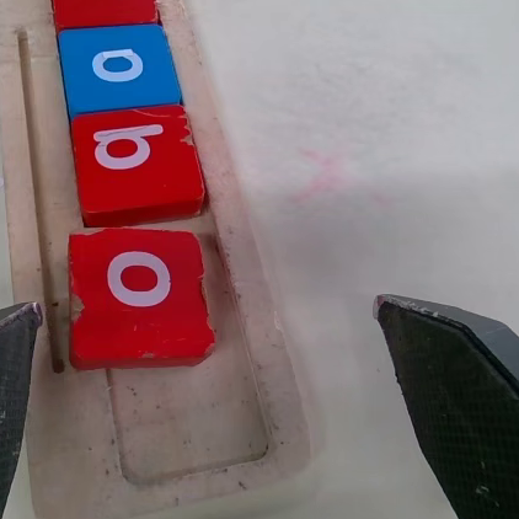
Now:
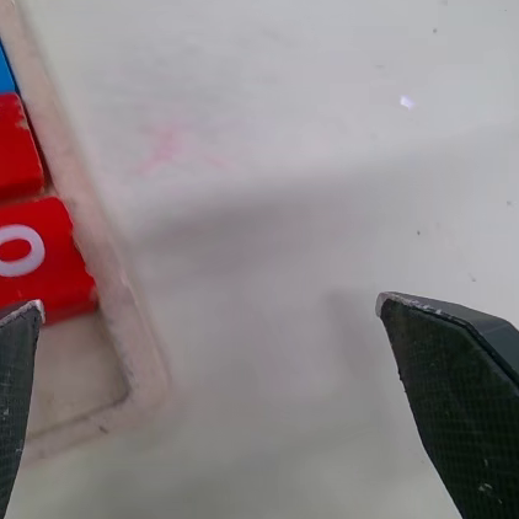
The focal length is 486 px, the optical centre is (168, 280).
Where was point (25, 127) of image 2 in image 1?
[189, 143]
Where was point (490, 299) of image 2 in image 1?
out of view
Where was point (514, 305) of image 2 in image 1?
out of view
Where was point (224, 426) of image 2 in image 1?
[372, 506]
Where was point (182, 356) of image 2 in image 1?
[332, 417]
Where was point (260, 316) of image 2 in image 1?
hidden
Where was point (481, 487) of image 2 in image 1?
on the gripper
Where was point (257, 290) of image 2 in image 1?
hidden
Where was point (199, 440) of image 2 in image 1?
[343, 517]
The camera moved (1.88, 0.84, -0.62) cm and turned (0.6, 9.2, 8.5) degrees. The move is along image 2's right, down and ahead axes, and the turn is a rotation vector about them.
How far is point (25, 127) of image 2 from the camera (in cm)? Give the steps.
Same point in image 1: (189, 143)
Lens distortion: small
Corrected for the turn = (189, 143) rotated by (-0.6, -9.2, -8.5) degrees = (91, 151)
Parallax in x = 91 - 25 = 66 px
Pixels from centre = 91 - 168 = -77 px
Depth = (focal length × move right - pixels from centre × move ahead) / parallax = (486 × 1.88 - (-77) × (-0.62)) / 66 = (913.68 - 47.74) / 66 = 865.94 / 66 = 13.1 cm
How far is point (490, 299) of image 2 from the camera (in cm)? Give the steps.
Same point in image 1: out of view, so can't triangulate
Depth by eye ≈ 12.9 cm
